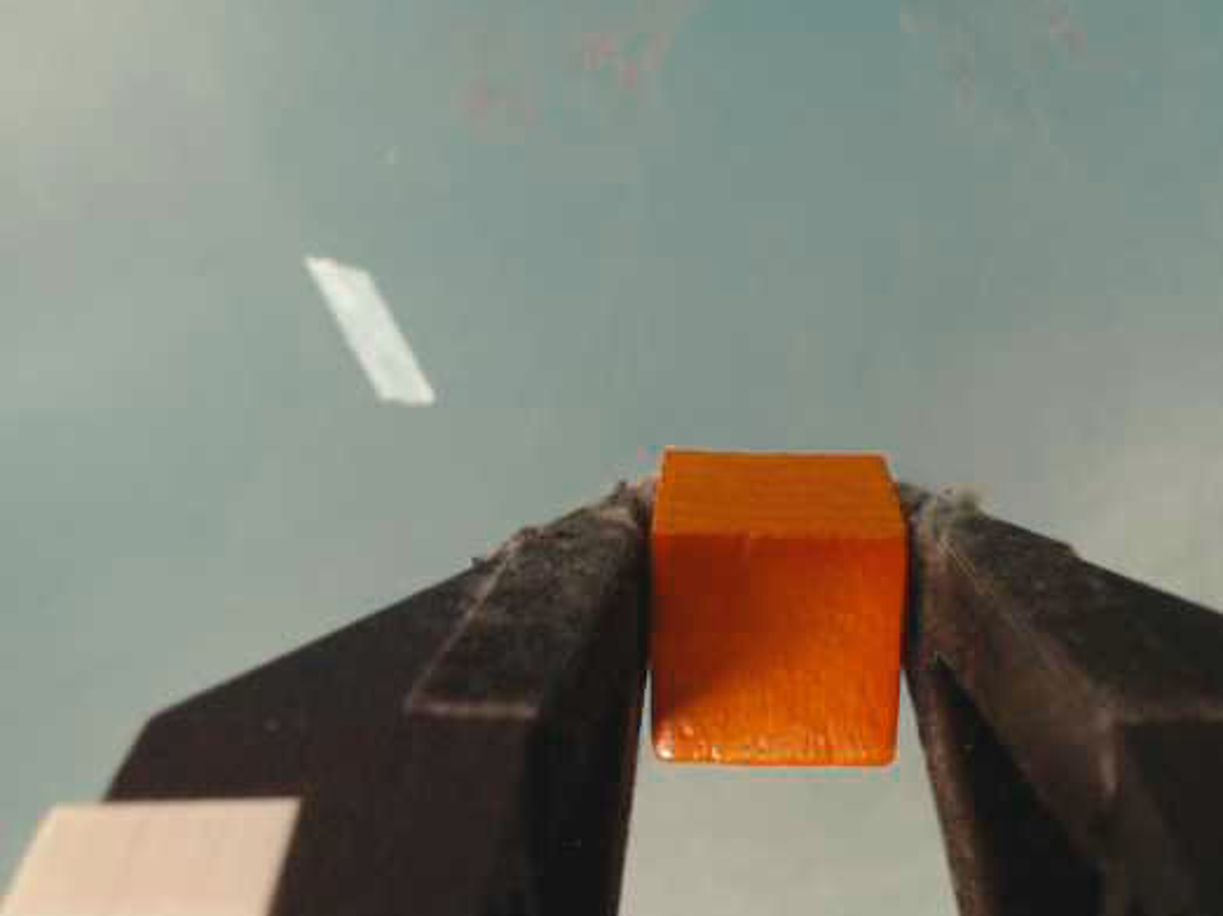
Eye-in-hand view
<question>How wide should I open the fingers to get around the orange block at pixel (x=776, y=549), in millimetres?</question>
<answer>21 mm</answer>
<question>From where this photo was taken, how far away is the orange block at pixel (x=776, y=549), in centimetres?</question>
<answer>12.4 cm</answer>
